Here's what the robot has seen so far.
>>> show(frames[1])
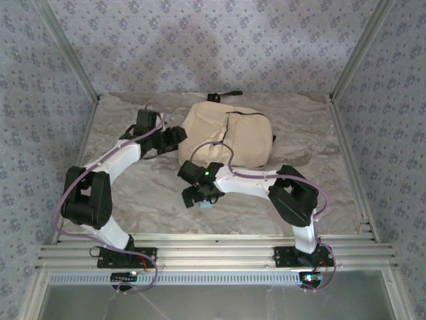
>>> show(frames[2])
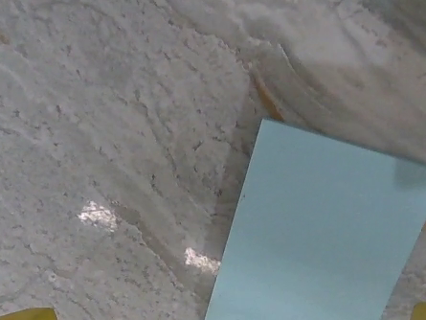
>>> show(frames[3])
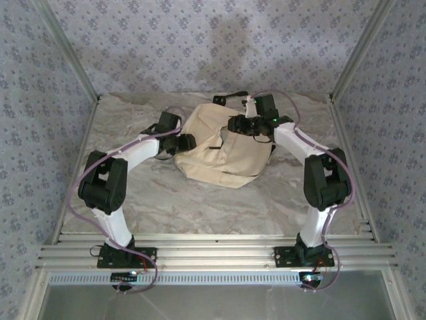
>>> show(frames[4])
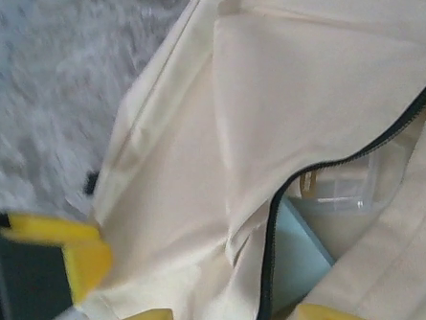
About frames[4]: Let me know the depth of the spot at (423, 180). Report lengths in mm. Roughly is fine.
168 mm from the camera.
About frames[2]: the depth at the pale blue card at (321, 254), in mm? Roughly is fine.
Looks like 109 mm.
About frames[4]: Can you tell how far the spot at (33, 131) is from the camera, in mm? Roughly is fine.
Depth: 514 mm.
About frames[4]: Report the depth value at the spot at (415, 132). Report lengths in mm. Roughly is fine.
Around 180 mm.
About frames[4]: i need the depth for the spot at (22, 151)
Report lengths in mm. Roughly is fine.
Estimated at 522 mm.
